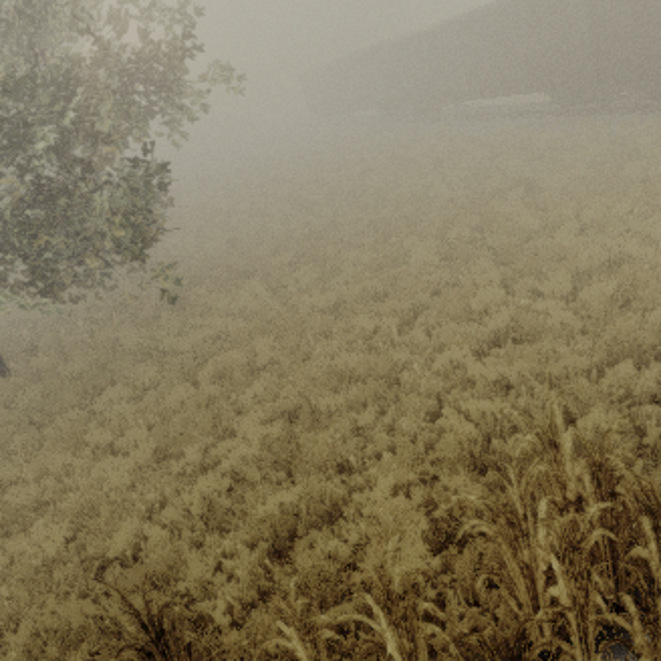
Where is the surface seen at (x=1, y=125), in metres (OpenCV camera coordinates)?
(-5.30, -3.37, 10.73)

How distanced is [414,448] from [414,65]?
101 feet

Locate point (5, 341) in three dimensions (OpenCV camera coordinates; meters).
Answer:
(-9.14, 0.21, 19.24)

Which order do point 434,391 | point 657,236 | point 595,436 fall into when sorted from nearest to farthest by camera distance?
point 595,436 < point 434,391 < point 657,236

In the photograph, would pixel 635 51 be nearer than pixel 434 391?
No

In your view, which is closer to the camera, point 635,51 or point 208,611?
point 208,611

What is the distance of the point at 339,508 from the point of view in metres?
7.87

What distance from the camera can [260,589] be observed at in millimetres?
6986

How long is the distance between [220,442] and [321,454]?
5.43 feet

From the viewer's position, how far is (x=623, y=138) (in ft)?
64.5

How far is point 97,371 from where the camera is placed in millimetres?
14398

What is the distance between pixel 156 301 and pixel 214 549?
11.2 meters

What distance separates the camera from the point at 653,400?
7.87 m

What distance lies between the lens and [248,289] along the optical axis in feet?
52.3

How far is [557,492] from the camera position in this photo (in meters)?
5.43

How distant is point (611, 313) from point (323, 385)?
4471mm

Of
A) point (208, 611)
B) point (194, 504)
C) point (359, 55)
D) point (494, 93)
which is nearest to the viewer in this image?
point (208, 611)

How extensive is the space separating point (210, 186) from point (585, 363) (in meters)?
33.1

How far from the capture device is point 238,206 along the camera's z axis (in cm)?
2813

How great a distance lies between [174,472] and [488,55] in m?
24.3

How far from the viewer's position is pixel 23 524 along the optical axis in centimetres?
970
